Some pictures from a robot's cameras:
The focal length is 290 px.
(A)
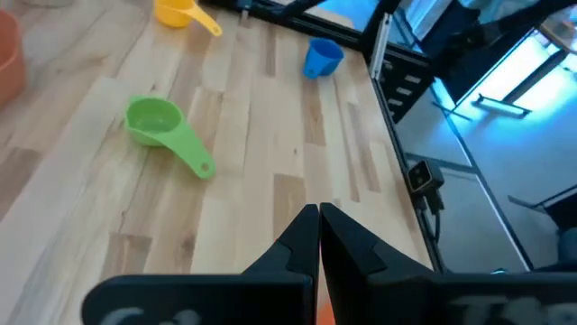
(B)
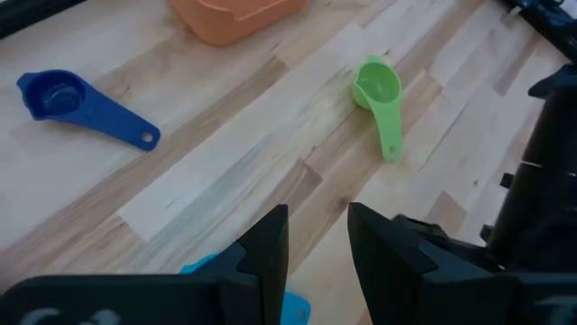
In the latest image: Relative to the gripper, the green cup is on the right.
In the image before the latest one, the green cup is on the left.
